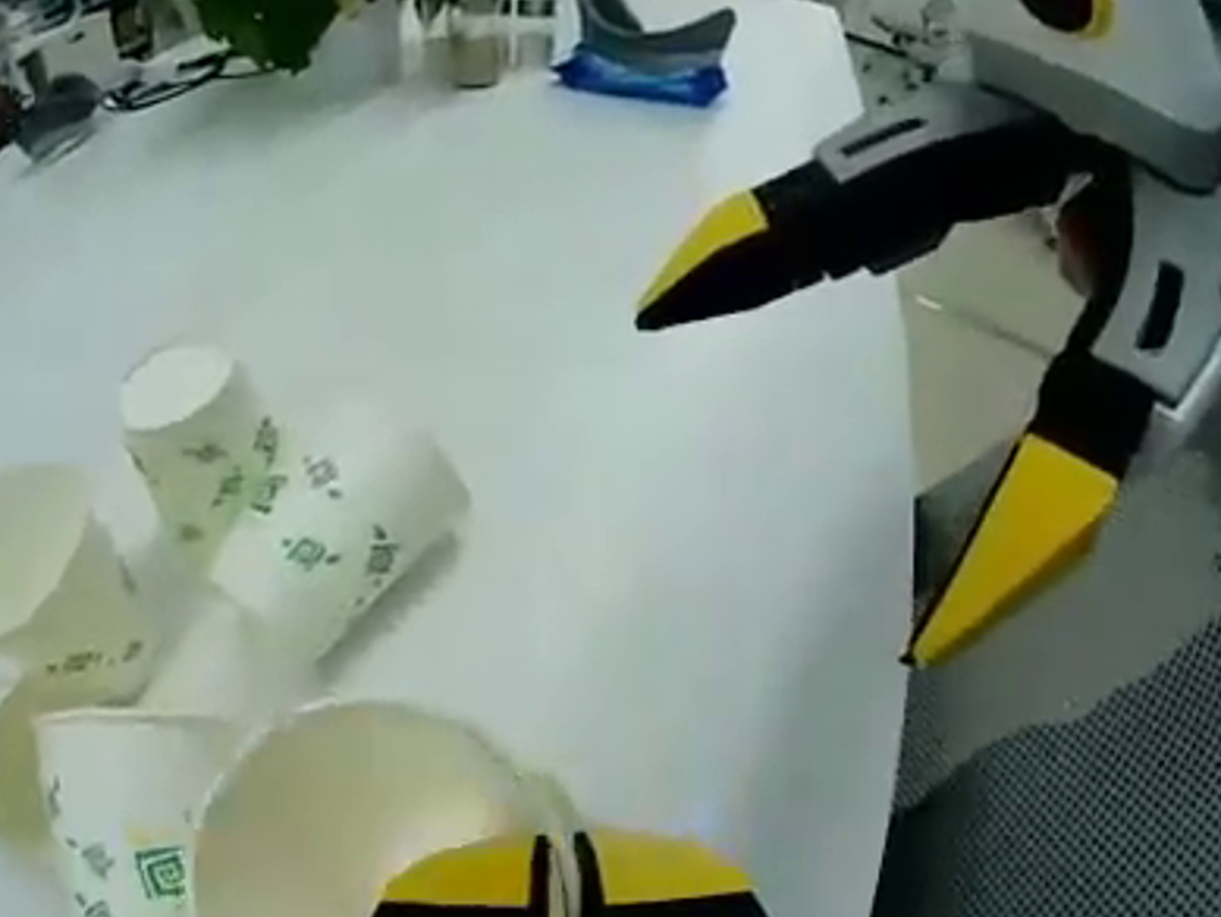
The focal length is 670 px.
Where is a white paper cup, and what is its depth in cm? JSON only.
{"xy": [371, 497], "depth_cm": 22.7}
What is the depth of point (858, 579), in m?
0.28
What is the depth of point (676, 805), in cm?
22.4
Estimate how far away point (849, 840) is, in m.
0.21
